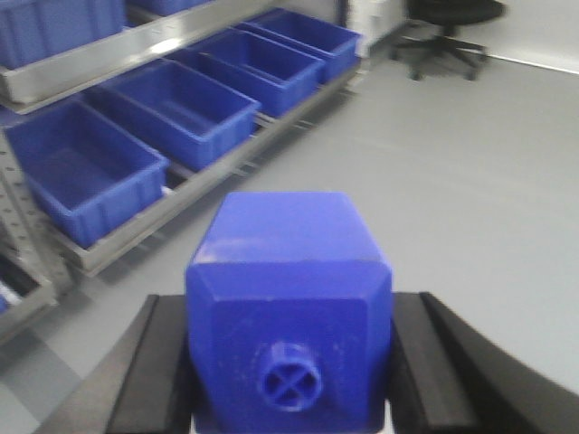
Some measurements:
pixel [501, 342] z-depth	49 inches.
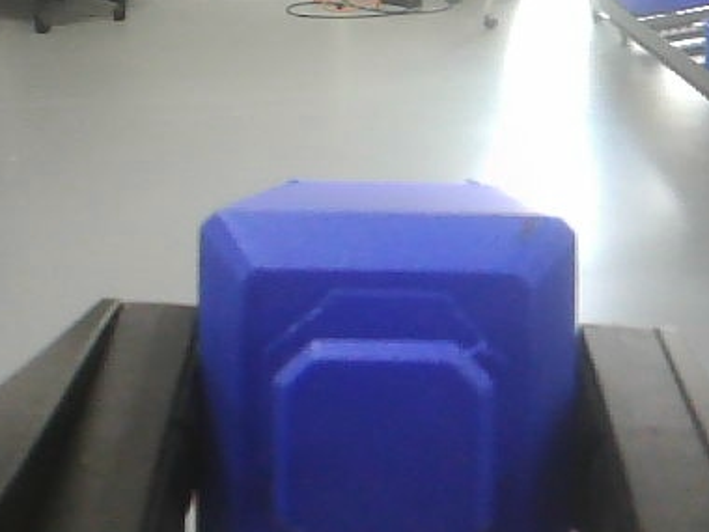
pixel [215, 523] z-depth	4 inches.
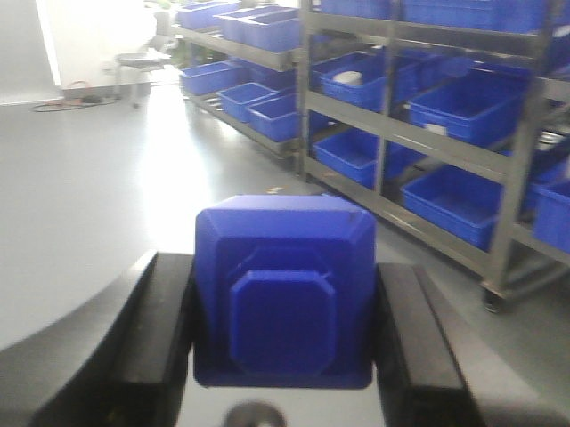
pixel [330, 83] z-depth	86 inches.
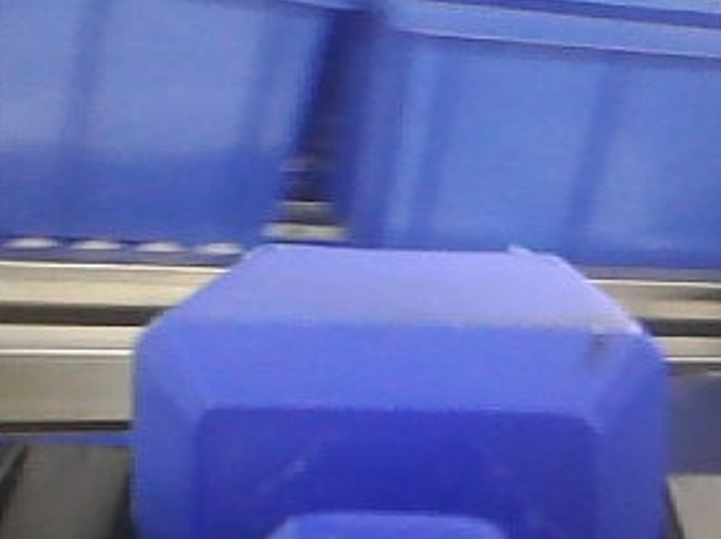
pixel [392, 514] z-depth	4 inches.
